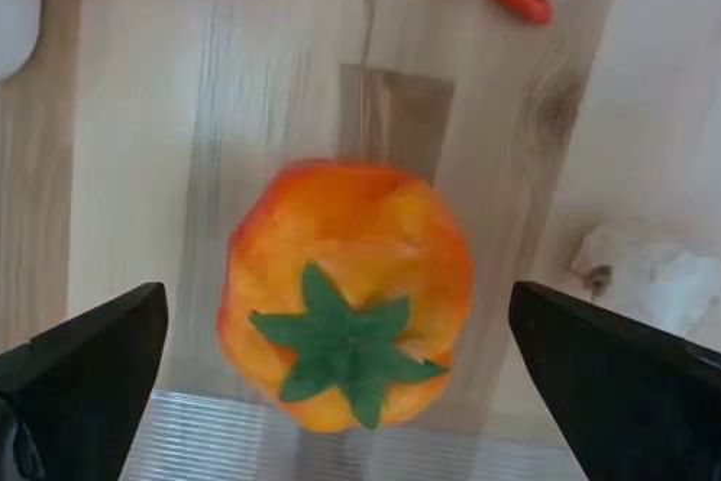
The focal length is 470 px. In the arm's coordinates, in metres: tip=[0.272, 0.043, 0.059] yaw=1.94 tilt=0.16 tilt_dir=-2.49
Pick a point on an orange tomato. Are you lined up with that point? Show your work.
Orange tomato: at (351, 218)
Going straight down, the gripper lands at: (338, 300)
Offset right in the image ≈ 0.003 m
Offset up in the image ≈ 0.018 m
Image right, in the arm's axes = (cos(yaw), sin(yaw)) = (cos(1.94), sin(1.94)) = (-0.361, 0.933)
Image up, in the arm's axes = (-sin(yaw), cos(yaw)) = (-0.933, -0.361)
Move = offset right × image right + offset up × image up = 0.003 × (-0.361, 0.933) + 0.018 × (-0.933, -0.361) = (-0.018, -0.004) m
New position = tip + move = (0.272, 0.043) + (-0.018, -0.004) = (0.254, 0.039) m
Distance to move = √((-0.018)² + (-0.004)²) = 0.018 m
Lined up (within 0.02 m)? 0.018 < 0.02, so yes
